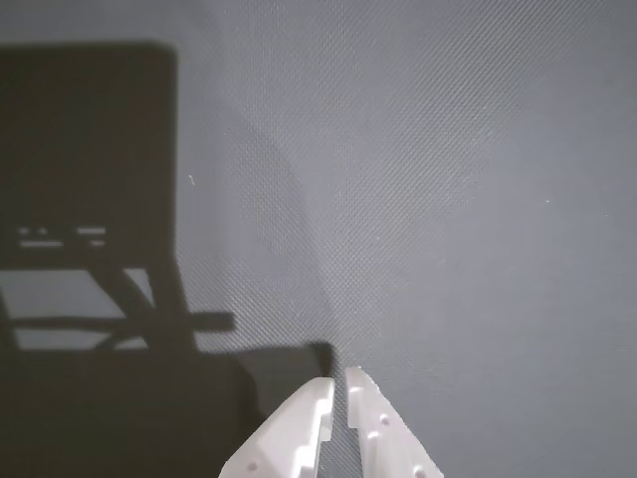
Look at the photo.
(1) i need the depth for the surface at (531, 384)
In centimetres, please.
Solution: 13.6 cm from the camera.
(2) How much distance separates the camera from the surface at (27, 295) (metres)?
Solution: Roughly 0.126 m from the viewpoint.
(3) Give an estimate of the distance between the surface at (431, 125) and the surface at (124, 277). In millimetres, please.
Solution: Around 84 mm.
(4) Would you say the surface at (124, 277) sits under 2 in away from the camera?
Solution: No
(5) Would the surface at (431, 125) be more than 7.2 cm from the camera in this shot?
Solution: Yes
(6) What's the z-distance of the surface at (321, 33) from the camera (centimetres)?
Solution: Approximately 12.3 cm.
